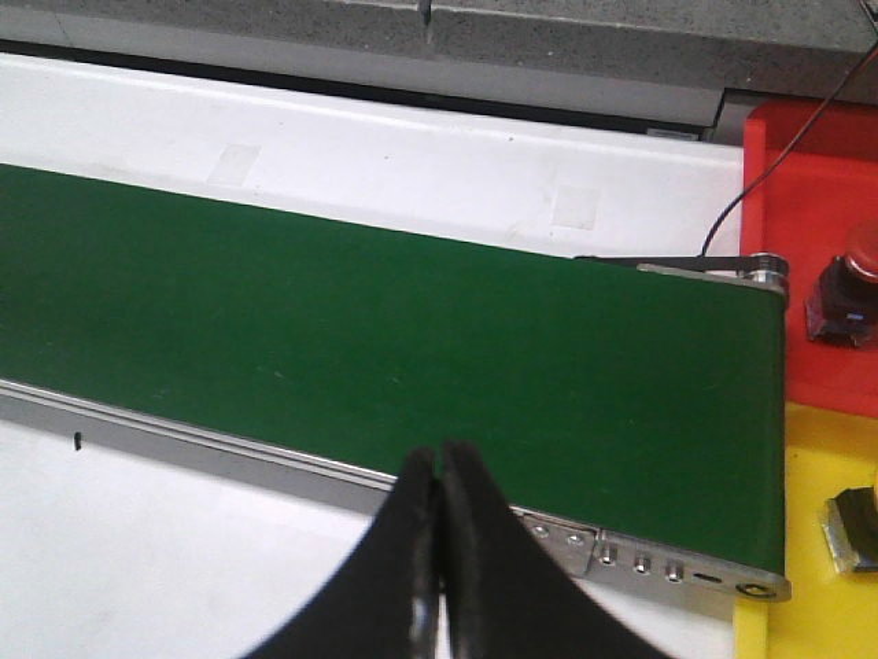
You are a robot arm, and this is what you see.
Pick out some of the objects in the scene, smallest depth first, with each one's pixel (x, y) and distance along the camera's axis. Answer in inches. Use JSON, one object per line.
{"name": "green conveyor belt", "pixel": [645, 405], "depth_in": 12.9}
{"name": "black metal part", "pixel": [858, 510], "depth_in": 13.0}
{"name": "yellow bin", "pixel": [829, 614], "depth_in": 13.0}
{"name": "black metal part", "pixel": [740, 264], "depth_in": 14.6}
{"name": "black metal part", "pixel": [841, 309], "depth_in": 15.2}

